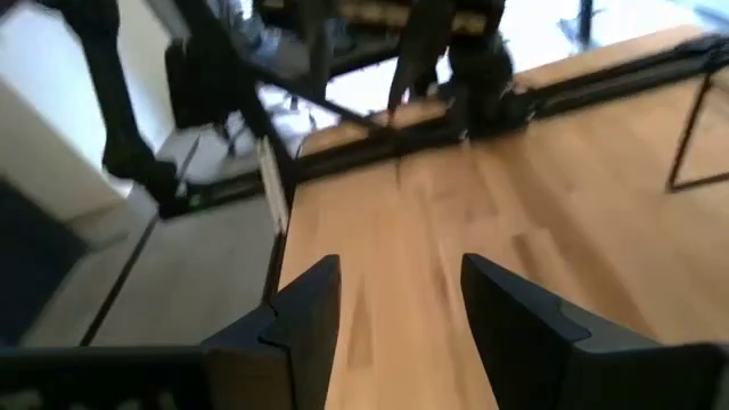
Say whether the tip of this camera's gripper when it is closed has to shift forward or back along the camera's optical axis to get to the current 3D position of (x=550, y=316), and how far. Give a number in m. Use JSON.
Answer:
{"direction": "back", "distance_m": 0.041}

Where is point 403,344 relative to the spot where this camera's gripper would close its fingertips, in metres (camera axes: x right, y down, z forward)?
(0.024, 0.132, 0.287)

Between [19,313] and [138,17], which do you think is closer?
[19,313]

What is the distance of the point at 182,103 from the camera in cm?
209.3

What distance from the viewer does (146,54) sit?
8.259ft

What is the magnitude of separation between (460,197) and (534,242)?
0.124 metres

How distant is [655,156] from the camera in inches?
18.66

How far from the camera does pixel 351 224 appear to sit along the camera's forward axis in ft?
1.817

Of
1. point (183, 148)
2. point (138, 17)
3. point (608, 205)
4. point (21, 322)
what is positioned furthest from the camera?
point (183, 148)

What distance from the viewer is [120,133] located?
0.575 m

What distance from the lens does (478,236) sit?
470mm

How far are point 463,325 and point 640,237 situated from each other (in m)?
0.219

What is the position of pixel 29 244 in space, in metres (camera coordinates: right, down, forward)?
(-1.918, 0.220, 2.039)

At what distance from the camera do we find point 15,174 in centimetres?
238.8

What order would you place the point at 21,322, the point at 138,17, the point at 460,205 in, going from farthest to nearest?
the point at 138,17
the point at 21,322
the point at 460,205

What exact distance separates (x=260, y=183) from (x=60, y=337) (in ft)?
6.072

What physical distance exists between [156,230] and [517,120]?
7.259 ft

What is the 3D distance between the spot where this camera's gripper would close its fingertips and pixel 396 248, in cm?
38.8

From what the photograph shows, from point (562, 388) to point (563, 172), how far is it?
503 mm

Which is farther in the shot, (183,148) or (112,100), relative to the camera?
(183,148)

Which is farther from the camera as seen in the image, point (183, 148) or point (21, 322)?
point (183, 148)

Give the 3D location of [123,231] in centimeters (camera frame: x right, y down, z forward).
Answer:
(-157.0, 17.0, 231.1)

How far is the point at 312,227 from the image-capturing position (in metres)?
0.578

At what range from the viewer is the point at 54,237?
2186 mm

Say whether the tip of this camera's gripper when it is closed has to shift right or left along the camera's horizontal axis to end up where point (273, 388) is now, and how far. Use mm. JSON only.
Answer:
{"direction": "left", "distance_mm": 24}

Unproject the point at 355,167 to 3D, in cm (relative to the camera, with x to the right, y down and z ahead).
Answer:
(-2.8, -6.5, 65.4)

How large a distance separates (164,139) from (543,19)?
10.268 feet
